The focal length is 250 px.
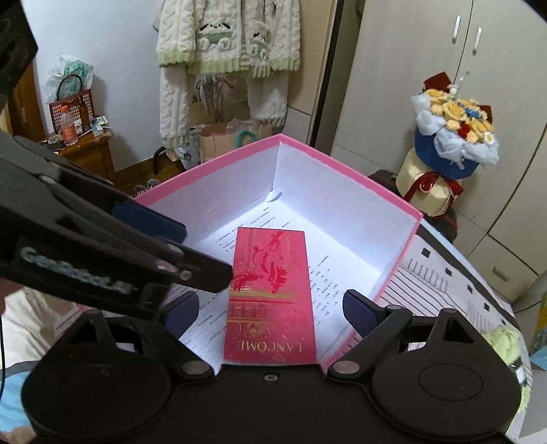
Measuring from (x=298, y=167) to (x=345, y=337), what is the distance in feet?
0.715

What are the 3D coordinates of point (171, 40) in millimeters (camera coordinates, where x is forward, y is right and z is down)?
(577, -309, -620)

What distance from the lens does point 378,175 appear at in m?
0.802

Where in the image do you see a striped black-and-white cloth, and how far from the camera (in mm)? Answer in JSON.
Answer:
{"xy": [455, 283], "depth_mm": 327}

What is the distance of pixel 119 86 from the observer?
3.321 ft

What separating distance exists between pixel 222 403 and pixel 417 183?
72.7 centimetres

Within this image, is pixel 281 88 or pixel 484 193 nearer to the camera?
pixel 484 193

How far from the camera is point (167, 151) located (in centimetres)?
141.3

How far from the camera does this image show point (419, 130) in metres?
0.504

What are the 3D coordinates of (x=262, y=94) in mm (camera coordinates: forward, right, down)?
(1016, -33, -644)

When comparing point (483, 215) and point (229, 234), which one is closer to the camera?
point (229, 234)

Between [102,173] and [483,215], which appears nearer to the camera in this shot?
[483,215]

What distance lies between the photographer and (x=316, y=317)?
26.6 centimetres

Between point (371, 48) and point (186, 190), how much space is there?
822 mm

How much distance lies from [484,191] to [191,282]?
37.62 inches

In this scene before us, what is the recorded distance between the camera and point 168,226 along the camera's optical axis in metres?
0.172

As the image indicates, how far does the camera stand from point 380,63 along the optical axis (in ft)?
2.133

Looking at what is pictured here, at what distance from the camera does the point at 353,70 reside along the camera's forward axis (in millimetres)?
724

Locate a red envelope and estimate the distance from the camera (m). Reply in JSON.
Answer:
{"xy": [270, 301], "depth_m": 0.271}
